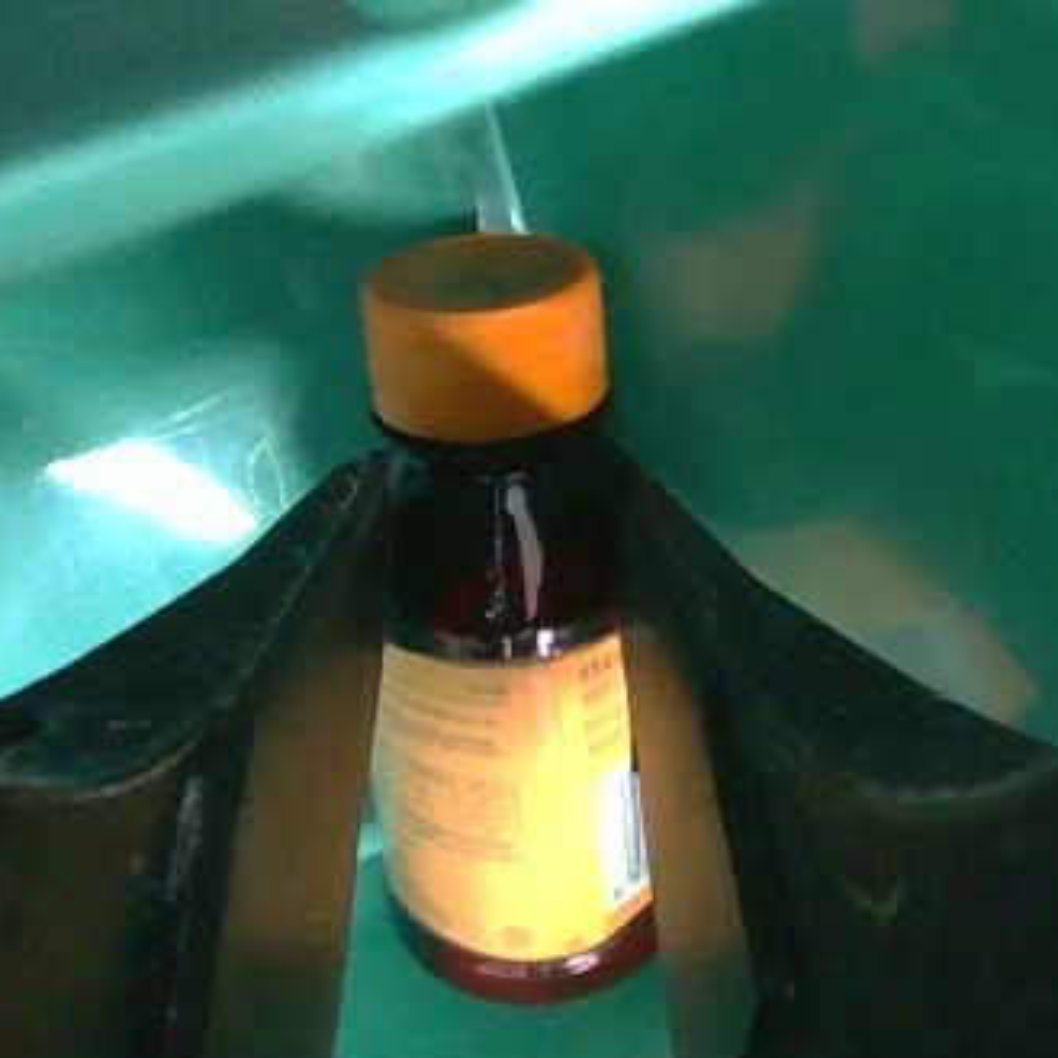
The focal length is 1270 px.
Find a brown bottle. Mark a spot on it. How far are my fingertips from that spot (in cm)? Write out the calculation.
Where the fingertips would meet: at (498, 504), depth ≈ 14.9 cm
Brown bottle: at (506, 776), depth ≈ 14.5 cm
Forward = object depth − fingertip depth = 14.5 − 14.9 = -0.4 cm
Right of the fingertips ≈ 0.1 cm
Down from the fingertips ≈ 3.1 cm
Distance = √(forward² + right² + down²) = √((-0.4)² + 0.1² + 3.1²) = 3.1 cm
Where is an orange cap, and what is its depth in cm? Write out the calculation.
Pixel: (483, 319)
Opposite edges: (366, 346), (604, 329)
Span in the image = √((604 − 366)² + (346 − 329)²) = 239 px
Physical span ≈ 2.6 cm
Depth = focal length × physical span / span in the image = 1270 × 2.6 / 239 = 13.8 cm
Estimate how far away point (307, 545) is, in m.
0.117
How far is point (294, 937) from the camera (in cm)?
8.8
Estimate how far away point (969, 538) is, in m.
0.107
